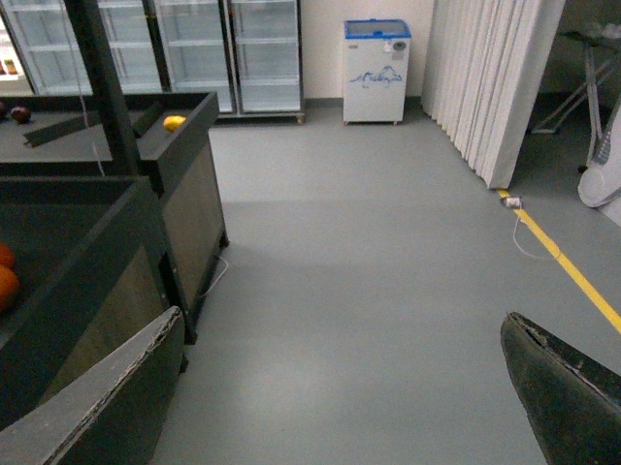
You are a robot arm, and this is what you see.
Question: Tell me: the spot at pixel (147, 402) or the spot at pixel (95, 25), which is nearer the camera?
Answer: The spot at pixel (147, 402)

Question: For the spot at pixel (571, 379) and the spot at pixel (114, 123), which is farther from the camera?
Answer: The spot at pixel (114, 123)

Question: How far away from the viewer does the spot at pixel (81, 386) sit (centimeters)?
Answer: 6.9 centimetres

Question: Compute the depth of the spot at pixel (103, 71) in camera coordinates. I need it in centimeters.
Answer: 84.9 centimetres

